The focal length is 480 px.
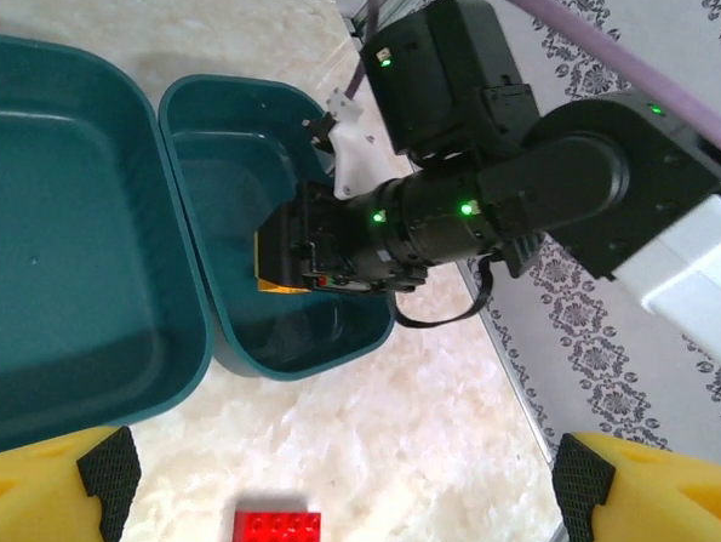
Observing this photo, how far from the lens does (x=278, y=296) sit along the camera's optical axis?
16.45 inches

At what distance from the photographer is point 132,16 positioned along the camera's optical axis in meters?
0.42

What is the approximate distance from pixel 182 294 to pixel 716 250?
288 mm

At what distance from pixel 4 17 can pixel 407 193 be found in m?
0.34

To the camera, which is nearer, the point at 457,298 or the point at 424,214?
the point at 424,214

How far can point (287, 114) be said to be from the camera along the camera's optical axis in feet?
1.45

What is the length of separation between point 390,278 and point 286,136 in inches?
8.69

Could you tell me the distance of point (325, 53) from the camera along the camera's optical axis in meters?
0.57

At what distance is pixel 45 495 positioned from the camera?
0.212 ft

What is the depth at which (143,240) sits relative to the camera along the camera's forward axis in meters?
0.35

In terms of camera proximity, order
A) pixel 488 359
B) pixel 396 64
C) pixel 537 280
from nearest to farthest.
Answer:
1. pixel 396 64
2. pixel 488 359
3. pixel 537 280

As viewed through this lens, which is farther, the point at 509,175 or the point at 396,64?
the point at 396,64

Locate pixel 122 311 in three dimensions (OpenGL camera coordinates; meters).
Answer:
(-0.169, -0.028, -0.332)

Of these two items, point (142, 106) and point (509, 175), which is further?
point (142, 106)

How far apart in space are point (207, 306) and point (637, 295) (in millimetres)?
239

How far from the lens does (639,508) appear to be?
70 mm

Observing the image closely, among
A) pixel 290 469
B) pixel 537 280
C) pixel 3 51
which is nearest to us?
pixel 3 51

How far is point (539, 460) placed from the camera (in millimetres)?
579

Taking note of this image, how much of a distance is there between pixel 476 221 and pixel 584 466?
0.535 ft

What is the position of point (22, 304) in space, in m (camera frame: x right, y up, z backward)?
(-0.217, -0.022, -0.294)

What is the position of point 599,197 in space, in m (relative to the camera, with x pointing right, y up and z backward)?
(0.089, 0.028, -0.182)

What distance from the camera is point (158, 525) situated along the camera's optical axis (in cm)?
30.5
